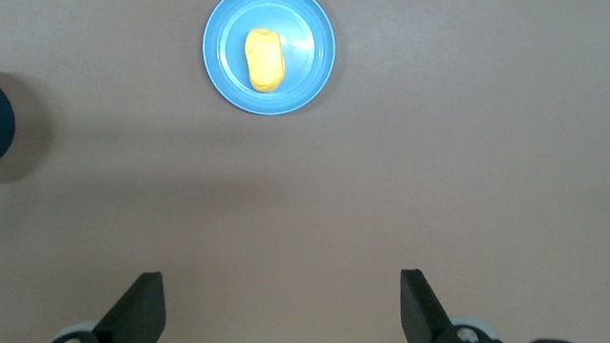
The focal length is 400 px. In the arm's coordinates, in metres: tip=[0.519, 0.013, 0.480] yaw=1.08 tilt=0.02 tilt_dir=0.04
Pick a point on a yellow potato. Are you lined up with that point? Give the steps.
Yellow potato: at (263, 51)
Where the gripper would land: (296, 127)
Offset right in the image ≈ -0.043 m
Offset up in the image ≈ 0.117 m
Image right, in the arm's axes = (cos(yaw), sin(yaw)) = (cos(1.08), sin(1.08)) = (0.471, 0.882)
Image up, in the arm's axes = (-sin(yaw), cos(yaw)) = (-0.882, 0.471)
Move = offset right × image right + offset up × image up = -0.043 × (0.471, 0.882) + 0.117 × (-0.882, 0.471) = (-0.123, 0.017) m
Target = tip + move = (0.519, 0.013) + (-0.123, 0.017) = (0.396, 0.030) m
Distance to move = √((-0.123)² + 0.017²) = 0.124 m
Lined up (within 0.02 m)? 0.124 ≥ 0.02, so no
